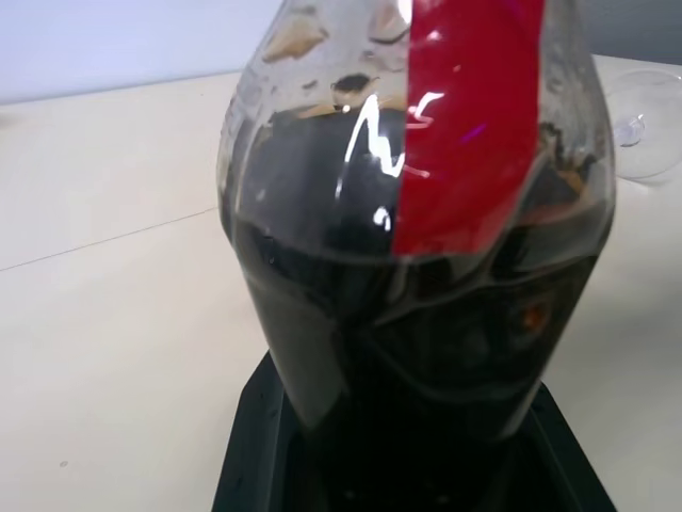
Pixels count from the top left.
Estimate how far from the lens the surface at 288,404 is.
6.6 centimeters.
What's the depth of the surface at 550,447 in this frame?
Approximately 6.4 centimeters.
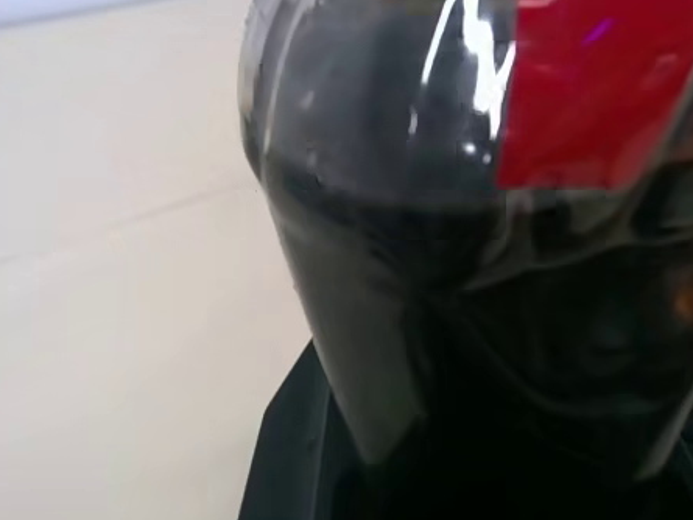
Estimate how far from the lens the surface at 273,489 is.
6.5 centimeters.
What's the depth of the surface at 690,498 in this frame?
Approximately 6.1 centimeters.
